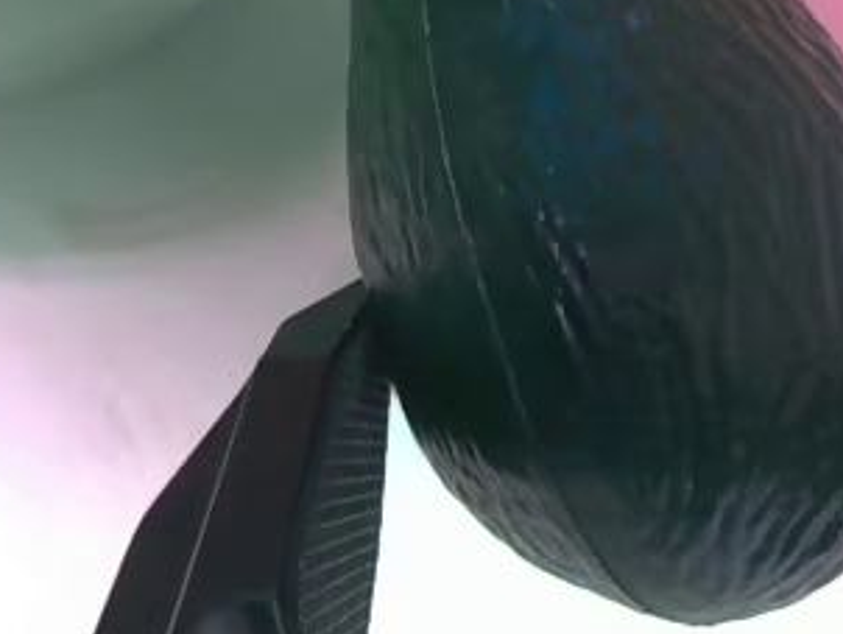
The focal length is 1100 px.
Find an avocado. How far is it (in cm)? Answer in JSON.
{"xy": [648, 249], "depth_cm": 9.9}
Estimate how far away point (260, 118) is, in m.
0.175
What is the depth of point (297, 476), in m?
0.095
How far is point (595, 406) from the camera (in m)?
0.102
